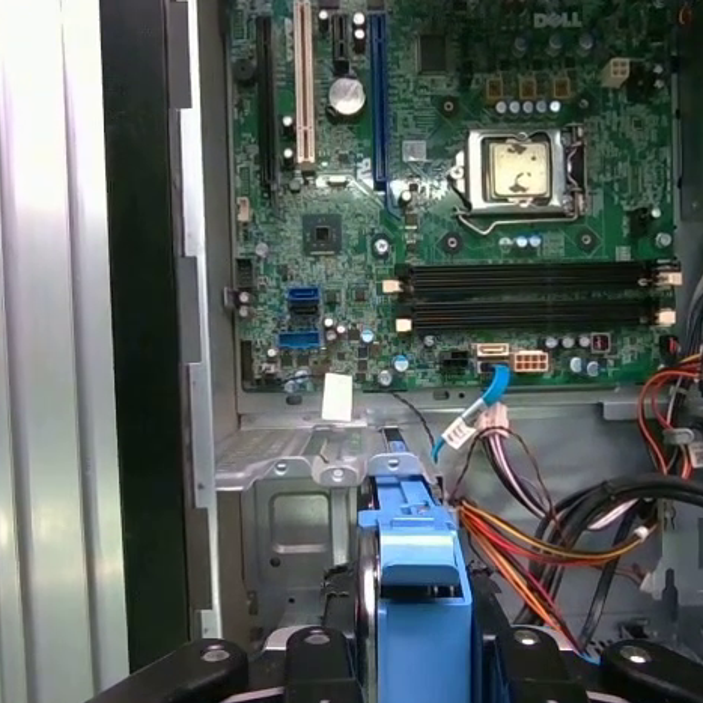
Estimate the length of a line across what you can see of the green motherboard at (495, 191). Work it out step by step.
Physical size ≈ 24.5 cm
Opposite edges: (235, 196), (671, 189)
Size in the image = √((671 − 235)² + (196 − 189)²) = 436 px
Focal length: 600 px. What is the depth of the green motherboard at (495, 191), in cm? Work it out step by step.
Distance from the camera = focal length × physical size / size in the image = 600 × 24.5 / 436 = 33.7 cm
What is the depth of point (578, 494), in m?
0.30
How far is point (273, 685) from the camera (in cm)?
10.3
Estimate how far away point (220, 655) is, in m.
0.10
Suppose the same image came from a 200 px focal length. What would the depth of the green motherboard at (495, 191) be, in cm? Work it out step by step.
Distance from the camera = focal length × physical size / size in the image = 200 × 24.5 / 436 = 11.2 cm
